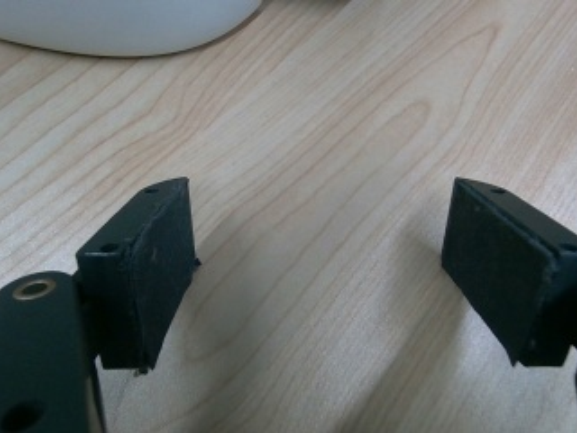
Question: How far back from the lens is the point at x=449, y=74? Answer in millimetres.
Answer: It's 134 millimetres away.

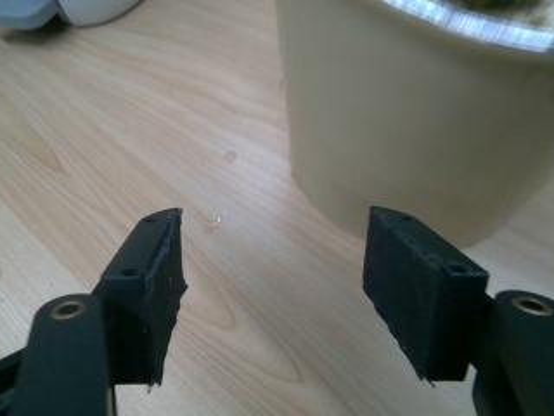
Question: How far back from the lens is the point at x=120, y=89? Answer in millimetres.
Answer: It's 274 millimetres away.

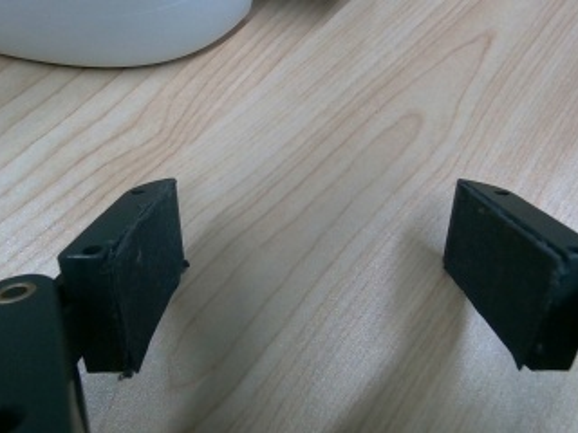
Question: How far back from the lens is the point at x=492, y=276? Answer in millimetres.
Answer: It's 75 millimetres away.

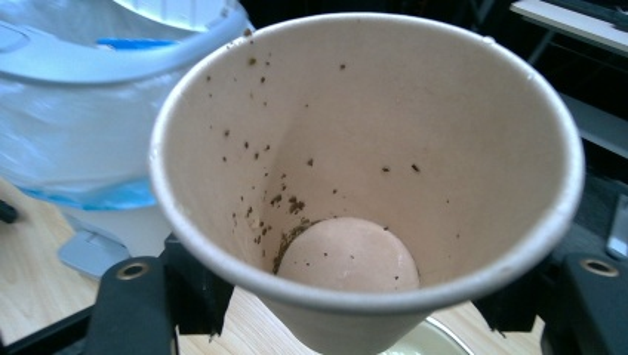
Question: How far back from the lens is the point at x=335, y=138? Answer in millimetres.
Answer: It's 118 millimetres away.

